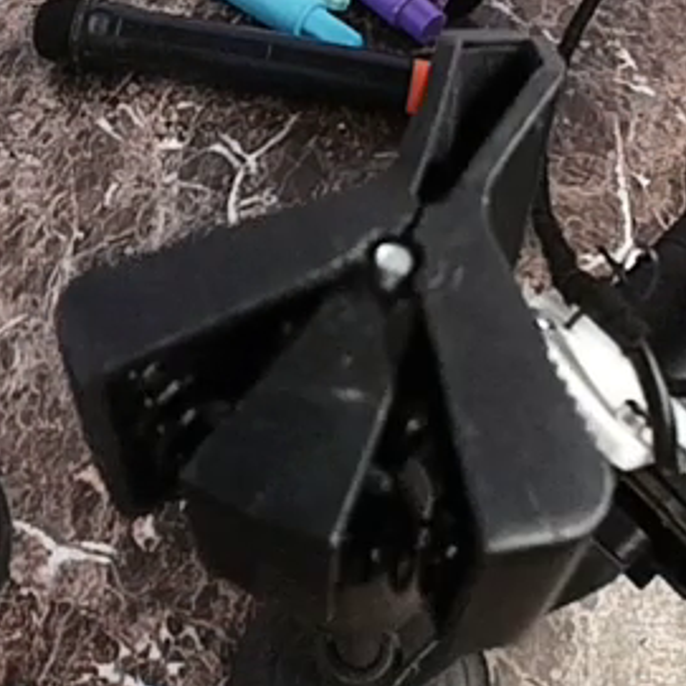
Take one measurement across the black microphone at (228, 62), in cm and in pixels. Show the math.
Actual size ≈ 3.6 cm
Endpoints: (224, 86), (236, 27)
Size in the image = √((236 - 224)² + (86 - 27)²) = 60 px
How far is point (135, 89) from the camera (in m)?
0.51
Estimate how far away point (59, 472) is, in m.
0.38
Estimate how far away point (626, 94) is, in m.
0.54
